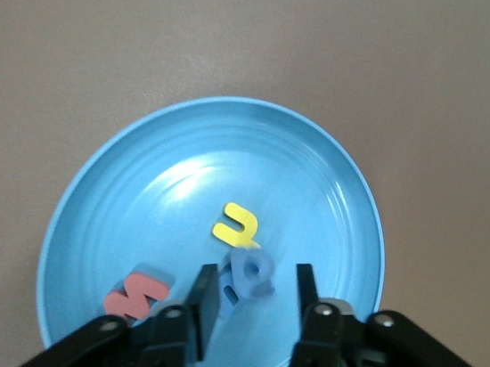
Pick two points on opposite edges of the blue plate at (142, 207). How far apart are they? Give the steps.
Physical size ≈ 19.3 cm
Edge pixels: (55, 211), (383, 251)
Size in pixels = √((383 - 55)² + (251 - 211)²) = 330 px
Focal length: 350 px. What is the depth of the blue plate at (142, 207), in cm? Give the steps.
Distance = focal length × physical size / size in pixels = 350 × 19.3 / 330 = 20.5 cm
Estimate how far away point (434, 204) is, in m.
0.28
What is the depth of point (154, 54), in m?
0.22
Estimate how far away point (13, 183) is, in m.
0.19
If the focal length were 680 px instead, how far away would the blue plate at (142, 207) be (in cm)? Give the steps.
Distance = focal length × physical size / size in pixels = 680 × 19.3 / 330 = 39.8 cm
